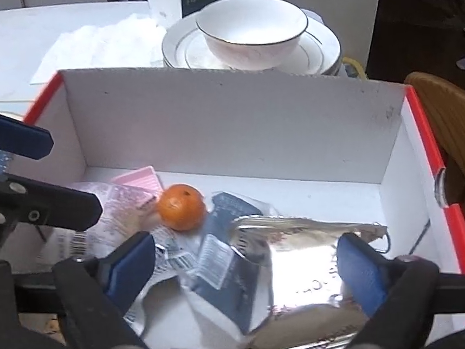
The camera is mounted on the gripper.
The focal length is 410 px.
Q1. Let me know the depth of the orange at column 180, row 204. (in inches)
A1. Roughly 12 inches

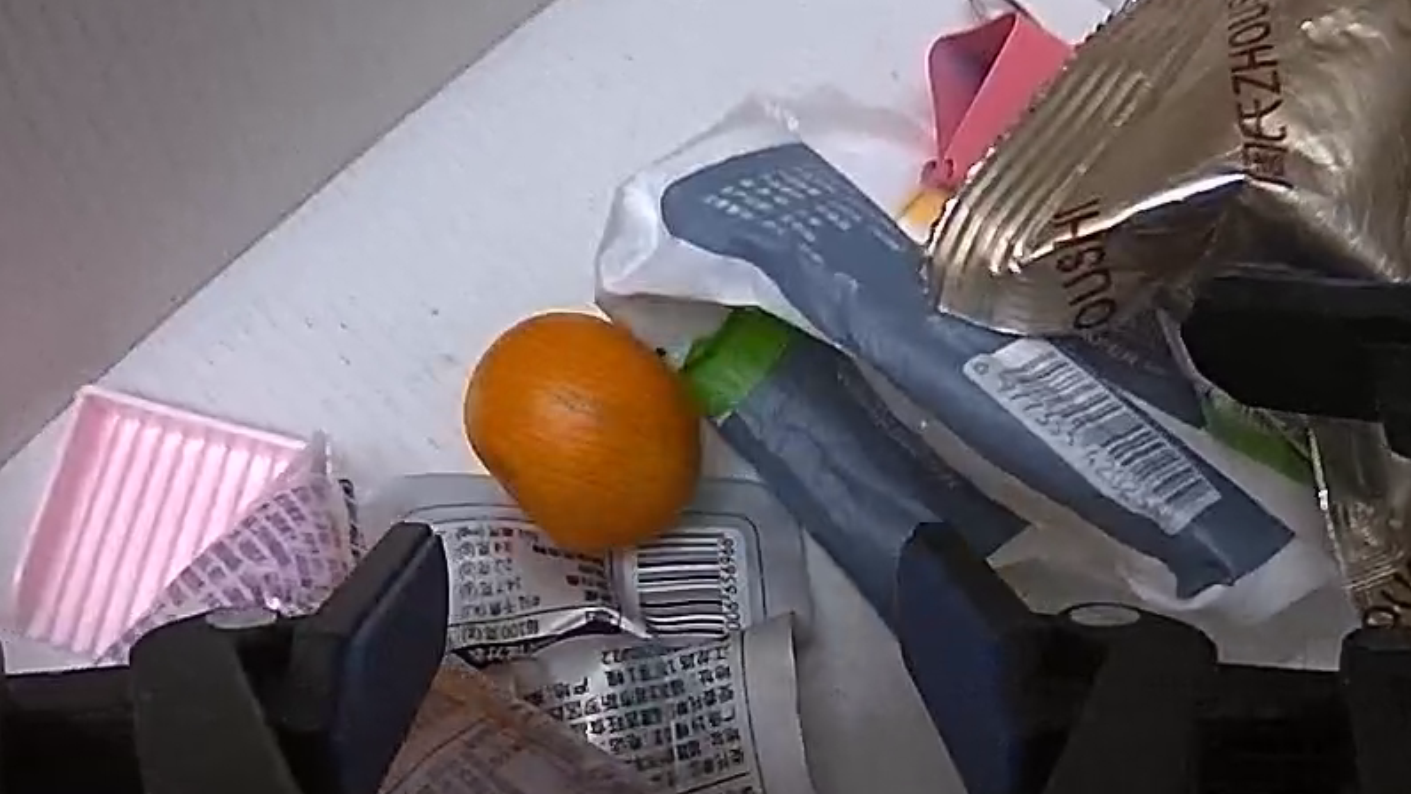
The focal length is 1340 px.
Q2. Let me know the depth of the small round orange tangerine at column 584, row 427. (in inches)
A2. Roughly 7 inches

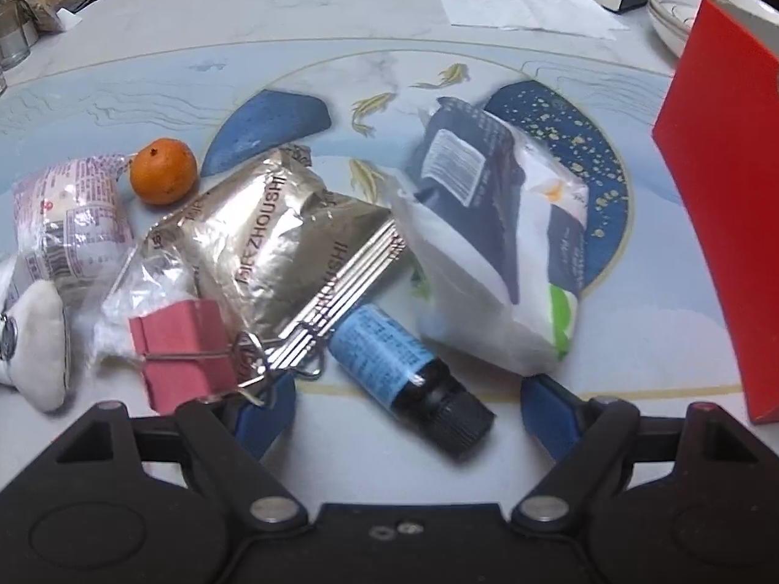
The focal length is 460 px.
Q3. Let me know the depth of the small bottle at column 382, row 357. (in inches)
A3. Roughly 6 inches

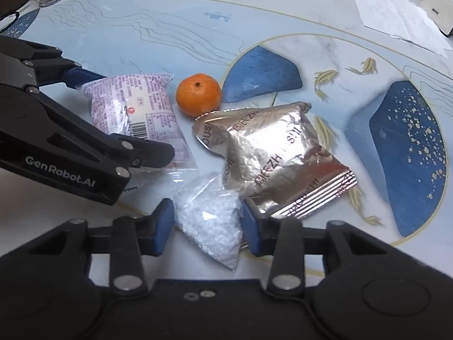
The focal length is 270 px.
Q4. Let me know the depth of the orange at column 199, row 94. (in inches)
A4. Roughly 8 inches

